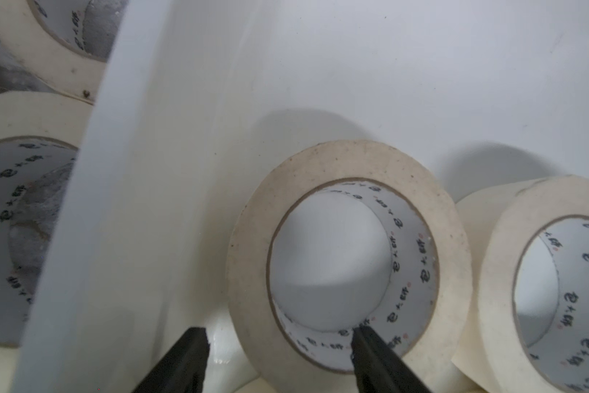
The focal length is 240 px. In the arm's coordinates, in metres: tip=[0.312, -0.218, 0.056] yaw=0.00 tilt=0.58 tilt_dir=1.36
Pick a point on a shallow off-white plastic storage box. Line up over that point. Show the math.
Shallow off-white plastic storage box: pixel (494, 86)
Going straight down, the gripper lands at: (277, 333)
Offset right in the picture ≈ 0.150 m
Offset up in the picture ≈ 0.129 m
Picture right, in the arm's axes = (cos(yaw), sin(yaw)) = (cos(0.00), sin(0.00)) = (1.000, 0.000)
Picture up, in the arm's axes = (-sin(yaw), cos(yaw)) = (0.000, 1.000)
Move = offset right * picture right + offset up * picture up = 0.150 * (1.000, 0.000) + 0.129 * (0.000, 1.000) = (0.150, 0.129) m
Target = tip + move = (0.312, -0.218) + (0.150, 0.129) = (0.462, -0.089) m
Length of the move = sqrt(0.150^2 + 0.129^2) = 0.198 m
Lined up before the move (within 0.02 m)? 0.198 >= 0.02, so no
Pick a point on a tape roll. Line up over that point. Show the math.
Tape roll: pixel (521, 351)
Going straight down, the gripper lands at: (277, 333)
Offset right in the picture ≈ 0.117 m
Offset up in the picture ≈ -0.015 m
Picture right, in the arm's axes = (cos(yaw), sin(yaw)) = (cos(0.00), sin(0.00)) = (1.000, 0.000)
Picture up, in the arm's axes = (-sin(yaw), cos(yaw)) = (0.000, 1.000)
Move = offset right * picture right + offset up * picture up = 0.117 * (1.000, 0.000) + (-0.015) * (0.000, 1.000) = (0.117, -0.015) m
Target = tip + move = (0.312, -0.218) + (0.117, -0.015) = (0.429, -0.233) m
Length of the move = sqrt(0.117^2 + (-0.015)^2) = 0.118 m
Lined up before the move (within 0.02 m)? 0.118 >= 0.02, so no
